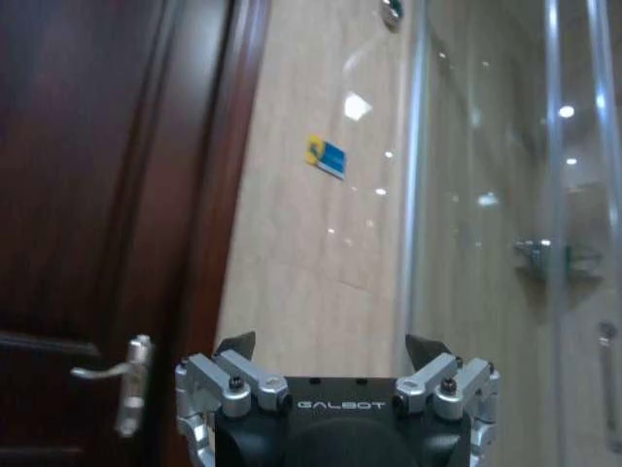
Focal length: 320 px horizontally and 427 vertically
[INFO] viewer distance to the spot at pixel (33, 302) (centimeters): 56.8
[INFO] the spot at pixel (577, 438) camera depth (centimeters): 55.0
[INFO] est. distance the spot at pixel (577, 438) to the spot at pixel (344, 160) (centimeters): 64.5
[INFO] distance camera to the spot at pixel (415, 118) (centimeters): 101.4
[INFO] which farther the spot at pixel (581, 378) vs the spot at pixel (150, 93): spot at pixel (150, 93)
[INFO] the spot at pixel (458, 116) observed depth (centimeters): 106.8
